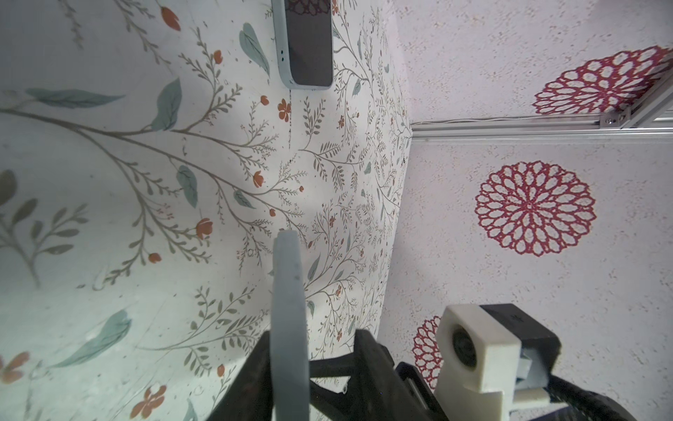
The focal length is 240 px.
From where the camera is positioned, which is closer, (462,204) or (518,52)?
(518,52)

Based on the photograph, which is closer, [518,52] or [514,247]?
[518,52]

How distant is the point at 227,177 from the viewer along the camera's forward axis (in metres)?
0.159

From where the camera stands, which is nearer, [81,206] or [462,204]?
[81,206]

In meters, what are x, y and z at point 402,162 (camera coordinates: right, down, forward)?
(0.212, -0.107, 0.581)

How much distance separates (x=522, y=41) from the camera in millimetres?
397

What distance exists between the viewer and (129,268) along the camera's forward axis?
11.7cm

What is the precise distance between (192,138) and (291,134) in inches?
3.59

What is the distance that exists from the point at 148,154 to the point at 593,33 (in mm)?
604

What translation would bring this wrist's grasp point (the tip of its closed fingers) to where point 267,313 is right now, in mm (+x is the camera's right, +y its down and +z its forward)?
(-43, 37, 118)

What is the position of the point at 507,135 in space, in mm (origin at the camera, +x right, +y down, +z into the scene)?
(476, -170, 585)

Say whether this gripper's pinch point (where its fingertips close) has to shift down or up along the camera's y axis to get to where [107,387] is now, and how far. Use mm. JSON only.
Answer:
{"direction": "down", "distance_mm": 31}

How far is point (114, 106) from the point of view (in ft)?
0.342

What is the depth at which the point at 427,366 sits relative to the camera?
0.578 metres

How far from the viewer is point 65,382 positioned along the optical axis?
10.2 centimetres

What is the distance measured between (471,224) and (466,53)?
363 millimetres

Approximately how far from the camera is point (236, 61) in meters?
0.154

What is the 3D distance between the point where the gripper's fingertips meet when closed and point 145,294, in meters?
0.095

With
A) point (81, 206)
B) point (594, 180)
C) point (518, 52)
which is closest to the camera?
point (81, 206)

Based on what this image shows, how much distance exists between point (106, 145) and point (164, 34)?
0.060 metres

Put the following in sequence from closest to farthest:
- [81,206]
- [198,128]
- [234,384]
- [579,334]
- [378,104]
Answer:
[234,384] → [81,206] → [198,128] → [378,104] → [579,334]

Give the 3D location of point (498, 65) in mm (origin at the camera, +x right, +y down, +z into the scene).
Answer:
(349, -256, 451)

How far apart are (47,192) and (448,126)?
75.3cm

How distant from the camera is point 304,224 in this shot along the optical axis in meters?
0.244

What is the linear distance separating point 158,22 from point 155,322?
0.477 ft

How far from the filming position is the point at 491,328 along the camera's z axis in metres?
0.124

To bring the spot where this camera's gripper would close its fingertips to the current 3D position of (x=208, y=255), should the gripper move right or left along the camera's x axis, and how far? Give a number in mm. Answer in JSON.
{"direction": "left", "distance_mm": 70}
